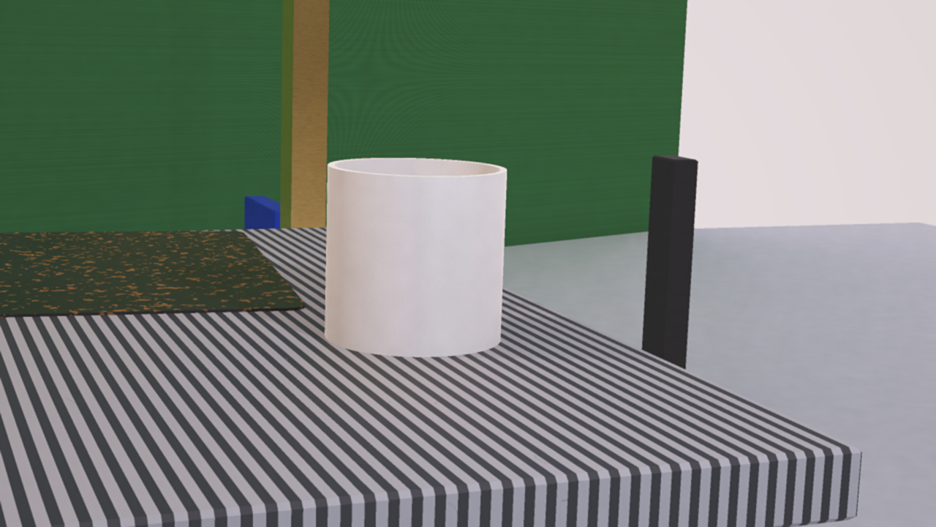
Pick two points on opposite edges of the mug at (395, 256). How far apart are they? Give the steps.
Actual size: about 8.2 cm
Edges: (326, 255), (503, 259)
Size in the image = sqrt((503 - 326)^2 + (259 - 255)^2) = 177 px
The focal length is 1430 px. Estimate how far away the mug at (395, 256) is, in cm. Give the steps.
Distance = focal length * actual size / size in the image = 1430 * 8.2 / 177 = 66.2 cm
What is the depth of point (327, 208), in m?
0.667
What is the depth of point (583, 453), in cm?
51.0
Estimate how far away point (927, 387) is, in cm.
353.2
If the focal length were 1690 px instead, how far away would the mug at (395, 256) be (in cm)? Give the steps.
Distance = focal length * actual size / size in the image = 1690 * 8.2 / 177 = 78.3 cm
